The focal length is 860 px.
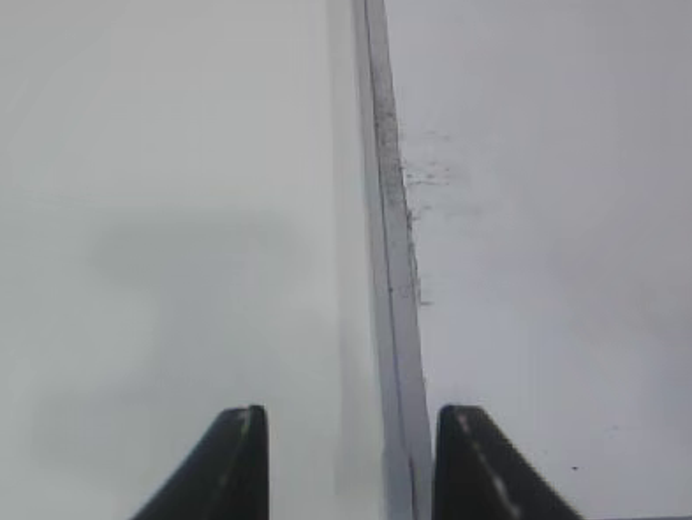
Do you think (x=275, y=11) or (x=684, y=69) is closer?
(x=684, y=69)

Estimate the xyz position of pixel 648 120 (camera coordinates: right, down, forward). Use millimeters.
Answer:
(151, -69, 434)

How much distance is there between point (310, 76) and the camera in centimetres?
47.1

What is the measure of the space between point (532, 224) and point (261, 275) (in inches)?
4.96

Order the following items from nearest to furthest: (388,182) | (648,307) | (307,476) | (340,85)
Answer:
1. (307,476)
2. (648,307)
3. (388,182)
4. (340,85)

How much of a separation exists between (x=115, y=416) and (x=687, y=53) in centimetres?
34.3

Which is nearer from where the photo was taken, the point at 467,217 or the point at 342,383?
the point at 342,383

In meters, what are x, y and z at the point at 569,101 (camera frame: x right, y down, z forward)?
(0.115, -0.081, 0.445)

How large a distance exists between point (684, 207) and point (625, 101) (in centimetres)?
7.3

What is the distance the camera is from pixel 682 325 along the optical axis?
0.361m

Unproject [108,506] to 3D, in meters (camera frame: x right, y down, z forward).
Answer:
(-0.089, 0.092, 0.326)

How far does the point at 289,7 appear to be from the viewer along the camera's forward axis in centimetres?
51.0

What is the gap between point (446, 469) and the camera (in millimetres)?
107

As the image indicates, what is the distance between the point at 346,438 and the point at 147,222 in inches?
5.83

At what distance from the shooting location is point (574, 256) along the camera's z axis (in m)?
0.385

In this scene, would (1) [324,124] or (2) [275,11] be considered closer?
(1) [324,124]

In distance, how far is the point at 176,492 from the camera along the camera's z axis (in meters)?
0.092

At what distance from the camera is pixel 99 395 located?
0.355 metres

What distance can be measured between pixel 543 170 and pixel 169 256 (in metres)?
0.182

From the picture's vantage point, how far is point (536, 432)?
13.16 inches

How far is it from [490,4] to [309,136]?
0.143 m

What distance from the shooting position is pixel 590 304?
36.9cm

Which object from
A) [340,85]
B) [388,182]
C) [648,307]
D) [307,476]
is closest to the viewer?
[307,476]
